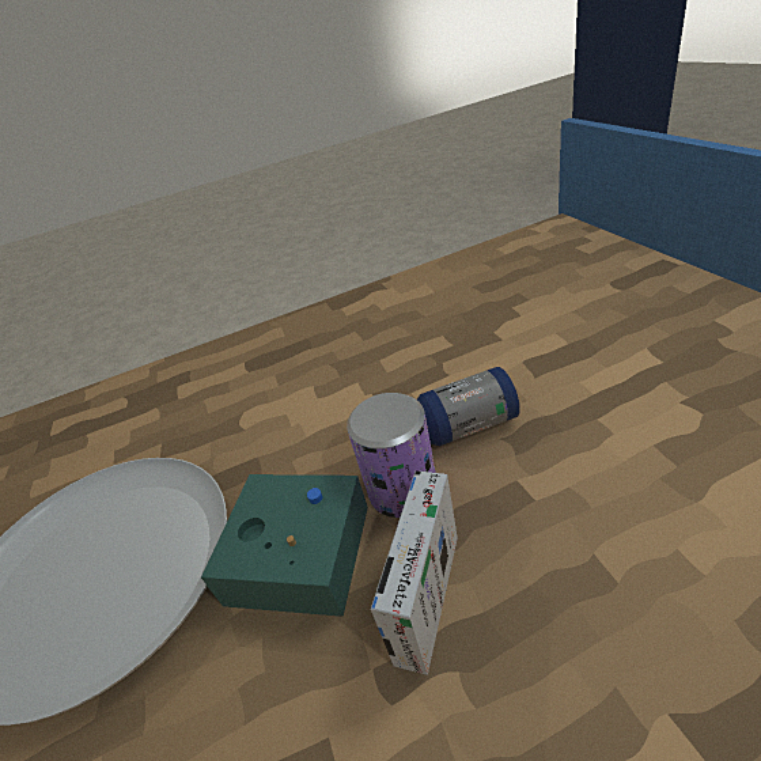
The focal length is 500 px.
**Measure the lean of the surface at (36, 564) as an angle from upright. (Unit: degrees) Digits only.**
90

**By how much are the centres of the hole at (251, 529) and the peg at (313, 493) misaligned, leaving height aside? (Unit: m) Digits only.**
0.065

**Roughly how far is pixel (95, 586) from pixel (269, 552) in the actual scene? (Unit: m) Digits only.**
0.205

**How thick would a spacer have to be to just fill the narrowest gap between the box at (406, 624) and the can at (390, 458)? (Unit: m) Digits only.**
0.023

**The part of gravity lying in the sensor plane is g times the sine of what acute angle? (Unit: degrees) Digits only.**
52

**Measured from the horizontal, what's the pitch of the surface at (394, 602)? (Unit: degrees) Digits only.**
0

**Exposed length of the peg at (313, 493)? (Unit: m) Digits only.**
0.007

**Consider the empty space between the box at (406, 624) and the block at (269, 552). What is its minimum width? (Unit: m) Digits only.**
0.055

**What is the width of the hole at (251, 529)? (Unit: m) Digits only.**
0.026

